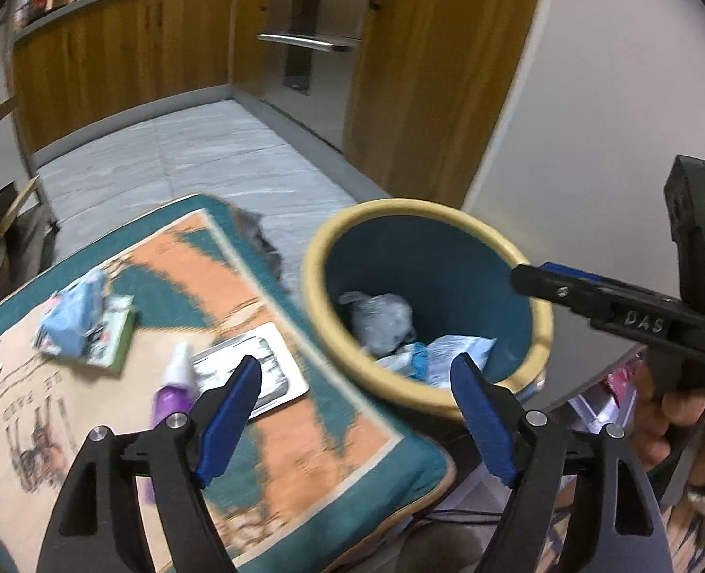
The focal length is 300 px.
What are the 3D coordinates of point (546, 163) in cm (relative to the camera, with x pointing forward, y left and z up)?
(25.8, -21.2, 13.4)

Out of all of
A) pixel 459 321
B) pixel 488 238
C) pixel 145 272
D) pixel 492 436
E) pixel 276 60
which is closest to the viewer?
pixel 492 436

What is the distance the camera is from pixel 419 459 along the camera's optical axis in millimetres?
196

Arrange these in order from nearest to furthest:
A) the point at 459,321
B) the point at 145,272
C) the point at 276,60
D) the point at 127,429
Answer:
the point at 127,429 → the point at 145,272 → the point at 459,321 → the point at 276,60

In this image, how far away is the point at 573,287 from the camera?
0.128 meters

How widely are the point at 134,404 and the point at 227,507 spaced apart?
110 millimetres

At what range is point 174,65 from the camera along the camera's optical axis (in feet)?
3.102

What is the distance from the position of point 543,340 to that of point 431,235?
0.623 feet

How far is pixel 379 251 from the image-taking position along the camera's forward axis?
37.2 cm

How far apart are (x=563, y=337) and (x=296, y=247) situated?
1.762 ft

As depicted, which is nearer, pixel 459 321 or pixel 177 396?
pixel 177 396

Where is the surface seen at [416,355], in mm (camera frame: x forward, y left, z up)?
(394, -86, -94)

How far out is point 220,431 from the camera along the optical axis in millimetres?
73

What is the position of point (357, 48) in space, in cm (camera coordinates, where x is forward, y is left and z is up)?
(51.5, -1.2, 53.1)

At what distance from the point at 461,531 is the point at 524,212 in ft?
1.489

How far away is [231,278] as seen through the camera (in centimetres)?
27.1

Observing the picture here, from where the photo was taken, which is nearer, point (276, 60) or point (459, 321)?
point (459, 321)

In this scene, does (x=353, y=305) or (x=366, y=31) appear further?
(x=366, y=31)

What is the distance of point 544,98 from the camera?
0.725 ft

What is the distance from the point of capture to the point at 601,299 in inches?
4.01

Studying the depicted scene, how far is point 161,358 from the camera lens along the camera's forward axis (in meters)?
0.210

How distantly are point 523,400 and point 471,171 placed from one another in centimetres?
39.0

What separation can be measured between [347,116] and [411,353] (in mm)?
576
